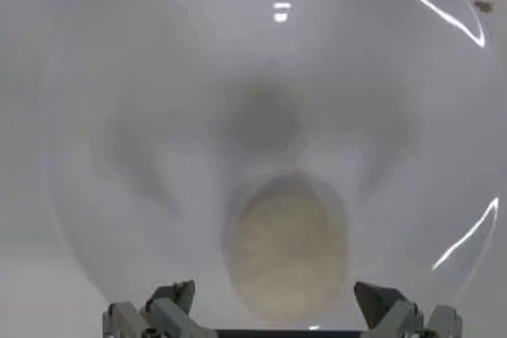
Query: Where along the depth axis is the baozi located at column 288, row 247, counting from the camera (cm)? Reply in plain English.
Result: Relative to the camera, the baozi located at column 288, row 247 sits at a depth of 29.4 cm.
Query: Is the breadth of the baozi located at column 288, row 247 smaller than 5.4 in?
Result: Yes
